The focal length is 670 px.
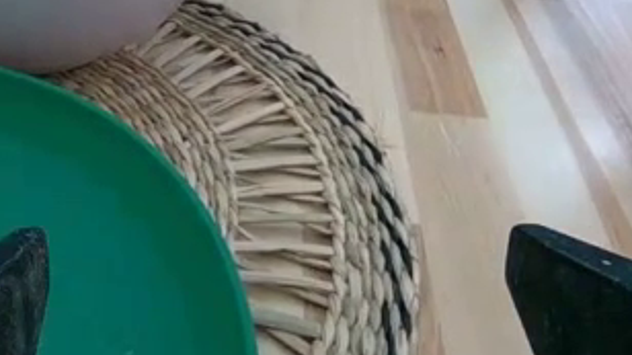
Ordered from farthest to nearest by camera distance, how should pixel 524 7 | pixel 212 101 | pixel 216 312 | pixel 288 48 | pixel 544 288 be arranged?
pixel 524 7 > pixel 288 48 > pixel 212 101 > pixel 216 312 > pixel 544 288

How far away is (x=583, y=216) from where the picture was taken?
0.296 metres

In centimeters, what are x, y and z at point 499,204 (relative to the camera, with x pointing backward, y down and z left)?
(-29.2, 1.1, -7.5)

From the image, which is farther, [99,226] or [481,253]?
[481,253]

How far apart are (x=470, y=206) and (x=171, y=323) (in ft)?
0.474

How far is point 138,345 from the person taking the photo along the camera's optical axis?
0.194 metres

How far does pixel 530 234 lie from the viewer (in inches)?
4.26

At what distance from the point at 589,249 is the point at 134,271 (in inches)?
5.67

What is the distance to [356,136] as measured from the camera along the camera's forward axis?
0.976 ft

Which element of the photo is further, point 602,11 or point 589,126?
point 602,11

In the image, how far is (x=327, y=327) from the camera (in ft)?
0.742

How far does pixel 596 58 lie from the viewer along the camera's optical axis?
0.396 meters

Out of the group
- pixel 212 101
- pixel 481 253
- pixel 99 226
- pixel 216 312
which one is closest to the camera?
pixel 216 312

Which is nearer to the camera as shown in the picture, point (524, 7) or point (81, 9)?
point (81, 9)

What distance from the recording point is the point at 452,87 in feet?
1.154

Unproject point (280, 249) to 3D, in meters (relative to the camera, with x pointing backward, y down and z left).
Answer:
(-0.246, 0.026, 0.014)

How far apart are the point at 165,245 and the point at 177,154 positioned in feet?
0.243

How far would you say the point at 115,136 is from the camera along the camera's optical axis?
8.69 inches

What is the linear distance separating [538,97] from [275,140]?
0.149 metres

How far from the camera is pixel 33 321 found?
0.310 feet

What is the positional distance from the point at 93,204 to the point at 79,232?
1.1cm

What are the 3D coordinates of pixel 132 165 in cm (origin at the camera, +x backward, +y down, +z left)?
(-21.8, -0.4, 6.2)

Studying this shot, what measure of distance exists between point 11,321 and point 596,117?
1.060 feet
